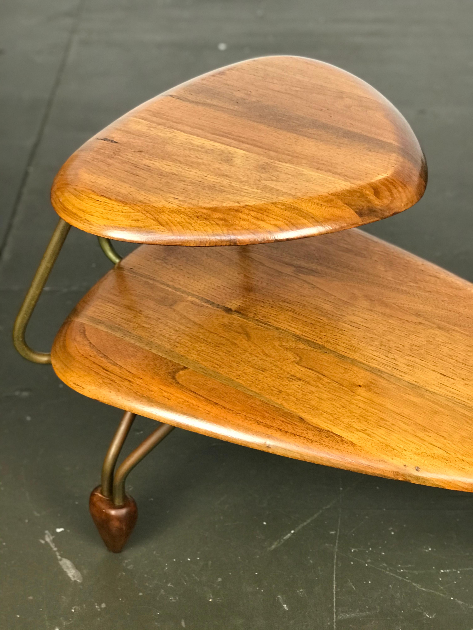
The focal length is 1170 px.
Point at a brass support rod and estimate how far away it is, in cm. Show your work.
Position in the image: (36, 295)
Edge pixels: (22, 356), (60, 218)
Span in the image = √((60 - 22)² + (356 - 218)²) = 143 px
Physical span ≈ 16.9 cm
Distance from the camera = focal length × physical span / span in the image = 1170 × 16.9 / 143 = 138.3 cm
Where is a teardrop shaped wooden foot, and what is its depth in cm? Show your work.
Position in the image: (113, 519)
Edge pixels: (97, 486), (124, 544)
Span in the image = √((124 - 97)² + (544 - 486)²) = 64 px
Physical span ≈ 8.0 cm
Distance from the camera = focal length × physical span / span in the image = 1170 × 8.0 / 64 = 146.2 cm
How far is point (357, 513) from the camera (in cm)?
156.3
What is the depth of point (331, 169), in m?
1.29
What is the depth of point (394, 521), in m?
1.55
